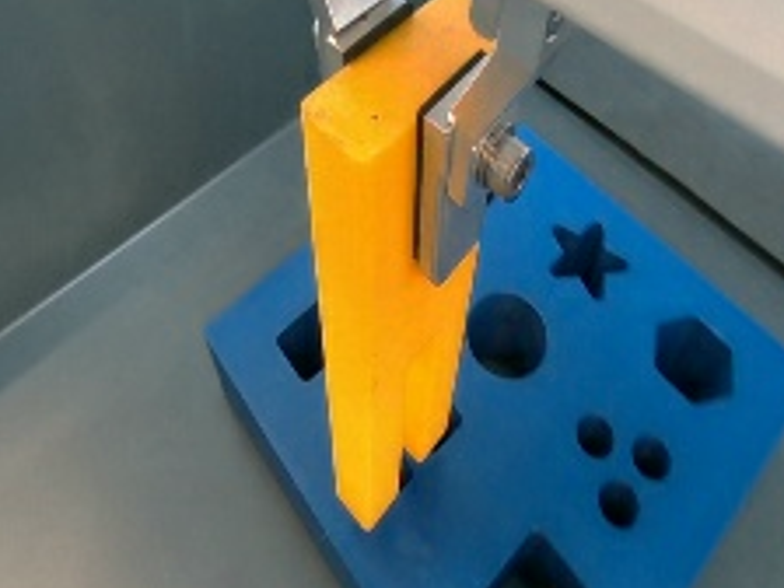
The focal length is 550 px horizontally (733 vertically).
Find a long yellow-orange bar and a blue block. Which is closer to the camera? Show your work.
Long yellow-orange bar: pixel (393, 341), depth ≈ 15.9 cm
Blue block: pixel (617, 411), depth ≈ 27.0 cm
Compare the depths: 15.9 < 27.0
Closer: long yellow-orange bar
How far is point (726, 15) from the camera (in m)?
0.06
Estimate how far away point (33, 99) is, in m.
0.32
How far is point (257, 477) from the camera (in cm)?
30.9
